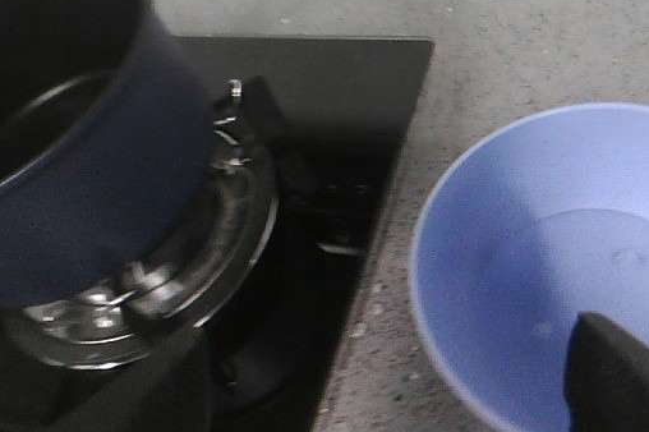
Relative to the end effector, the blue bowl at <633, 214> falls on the right.
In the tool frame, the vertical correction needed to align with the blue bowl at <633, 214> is 43mm down.
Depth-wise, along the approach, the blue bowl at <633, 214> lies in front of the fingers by 176mm.
